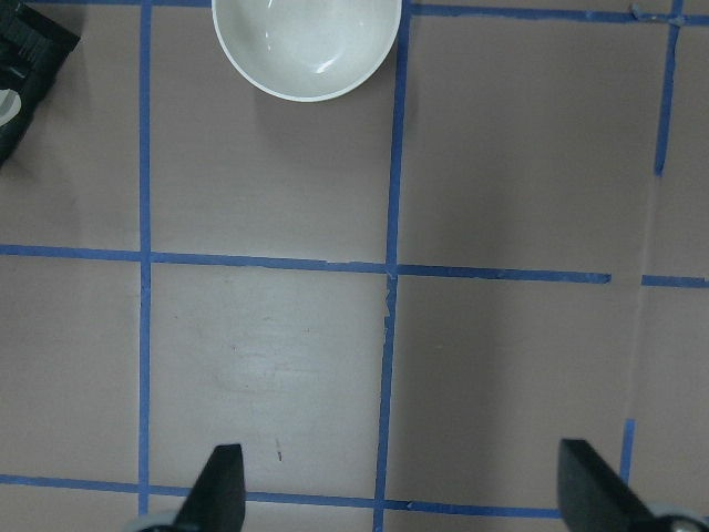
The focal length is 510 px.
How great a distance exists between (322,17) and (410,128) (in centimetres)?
12.7

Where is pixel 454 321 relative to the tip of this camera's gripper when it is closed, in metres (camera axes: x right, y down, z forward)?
(0.082, -0.005, 0.339)

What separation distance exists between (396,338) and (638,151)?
0.944ft

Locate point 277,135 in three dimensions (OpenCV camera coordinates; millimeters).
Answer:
(-76, -125, 486)

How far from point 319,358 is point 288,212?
0.146m

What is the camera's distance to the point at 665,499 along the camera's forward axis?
513 mm

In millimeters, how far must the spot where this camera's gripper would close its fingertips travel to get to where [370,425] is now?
366

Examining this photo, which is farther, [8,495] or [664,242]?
[8,495]

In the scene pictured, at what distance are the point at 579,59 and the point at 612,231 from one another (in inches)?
6.37

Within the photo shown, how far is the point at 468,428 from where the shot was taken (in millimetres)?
510

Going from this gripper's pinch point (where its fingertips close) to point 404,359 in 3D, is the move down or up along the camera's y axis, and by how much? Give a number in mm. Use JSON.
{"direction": "down", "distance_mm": 32}

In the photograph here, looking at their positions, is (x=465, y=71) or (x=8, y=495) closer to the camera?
(x=465, y=71)

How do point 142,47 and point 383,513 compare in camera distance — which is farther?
point 383,513

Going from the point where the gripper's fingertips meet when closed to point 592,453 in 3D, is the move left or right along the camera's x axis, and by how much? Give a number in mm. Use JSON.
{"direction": "right", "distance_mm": 48}

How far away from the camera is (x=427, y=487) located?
0.517m

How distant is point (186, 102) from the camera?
0.485m

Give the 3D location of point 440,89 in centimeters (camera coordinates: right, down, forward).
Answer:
(7.7, -16.6, 47.7)

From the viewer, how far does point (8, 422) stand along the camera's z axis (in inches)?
20.57

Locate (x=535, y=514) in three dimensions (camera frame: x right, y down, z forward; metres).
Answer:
(0.180, 0.249, 0.518)

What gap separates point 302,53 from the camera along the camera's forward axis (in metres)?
0.471

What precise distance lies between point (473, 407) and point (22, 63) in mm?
528

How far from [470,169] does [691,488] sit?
39.0 centimetres

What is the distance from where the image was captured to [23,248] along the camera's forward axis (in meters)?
0.503

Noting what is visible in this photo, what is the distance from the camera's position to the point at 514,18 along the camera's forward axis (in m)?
0.469

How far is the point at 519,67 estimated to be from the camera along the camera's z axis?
0.473m
